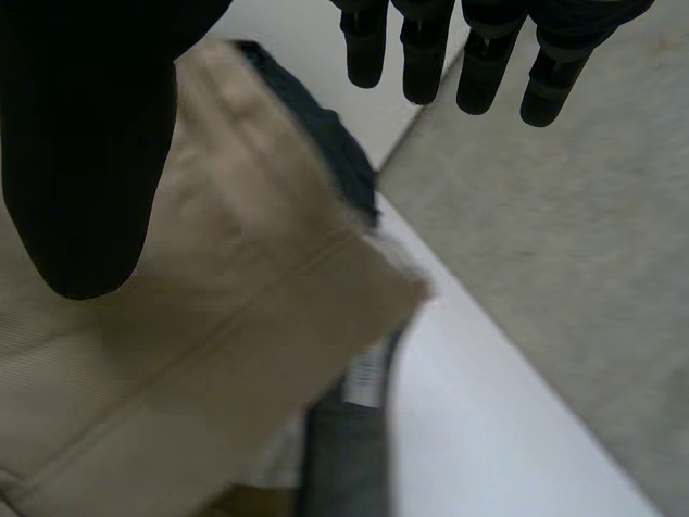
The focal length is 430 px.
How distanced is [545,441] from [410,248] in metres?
0.344

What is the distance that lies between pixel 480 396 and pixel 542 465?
0.074 metres

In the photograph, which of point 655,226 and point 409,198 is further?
point 409,198

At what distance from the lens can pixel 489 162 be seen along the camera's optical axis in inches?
26.94

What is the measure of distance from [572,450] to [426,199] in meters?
0.460

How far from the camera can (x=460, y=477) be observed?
0.294 m

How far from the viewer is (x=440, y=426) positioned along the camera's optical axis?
0.329 metres

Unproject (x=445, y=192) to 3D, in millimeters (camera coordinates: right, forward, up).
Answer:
(174, 741, 114)

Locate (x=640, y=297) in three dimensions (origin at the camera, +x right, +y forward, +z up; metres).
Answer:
(0.338, 0.486, -0.044)

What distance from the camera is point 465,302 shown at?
617mm

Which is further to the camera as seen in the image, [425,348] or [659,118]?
[659,118]

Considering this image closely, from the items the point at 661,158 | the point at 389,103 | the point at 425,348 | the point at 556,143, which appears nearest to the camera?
the point at 425,348

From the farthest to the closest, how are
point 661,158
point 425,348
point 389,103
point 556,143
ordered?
1. point 389,103
2. point 556,143
3. point 661,158
4. point 425,348

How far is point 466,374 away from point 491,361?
82 millimetres

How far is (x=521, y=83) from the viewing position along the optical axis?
66.8 cm

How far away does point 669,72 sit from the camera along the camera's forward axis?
51.2cm

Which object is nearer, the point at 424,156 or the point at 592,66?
the point at 592,66

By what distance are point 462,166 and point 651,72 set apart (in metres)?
0.278

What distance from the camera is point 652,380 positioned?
46.2cm

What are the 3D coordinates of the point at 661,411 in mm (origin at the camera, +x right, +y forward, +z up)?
(334, 451, -161)

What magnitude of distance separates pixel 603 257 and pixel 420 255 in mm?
251

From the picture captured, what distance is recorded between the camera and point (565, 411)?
0.509 metres

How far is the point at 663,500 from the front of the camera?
434 millimetres
